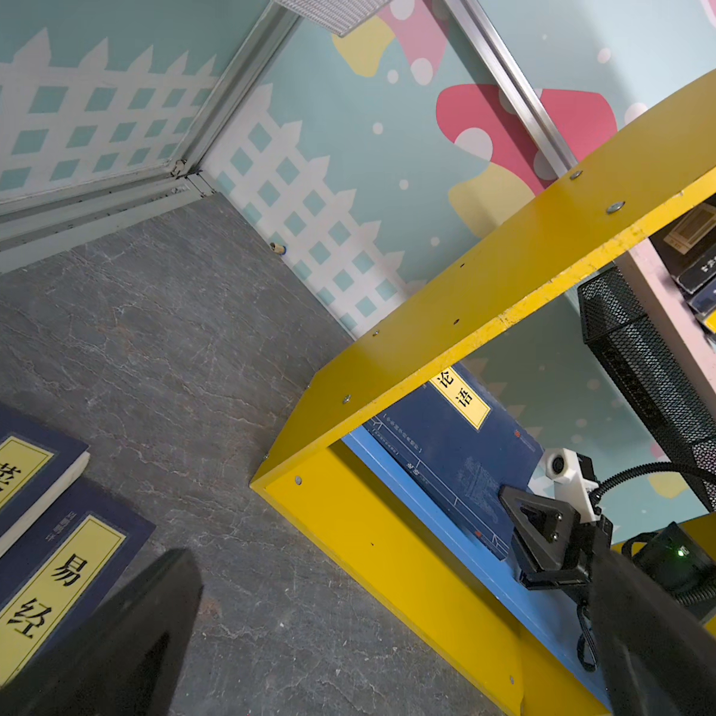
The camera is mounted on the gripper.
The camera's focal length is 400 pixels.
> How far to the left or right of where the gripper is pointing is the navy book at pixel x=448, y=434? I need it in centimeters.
I'd say 7 cm right.
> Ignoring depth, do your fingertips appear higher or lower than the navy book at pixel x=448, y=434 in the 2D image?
In the 2D image, the fingertips appear lower than the navy book at pixel x=448, y=434.
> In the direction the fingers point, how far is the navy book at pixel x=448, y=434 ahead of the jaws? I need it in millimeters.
275 mm more.
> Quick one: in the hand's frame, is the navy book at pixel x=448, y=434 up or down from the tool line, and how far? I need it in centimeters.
You'd move 18 cm down.
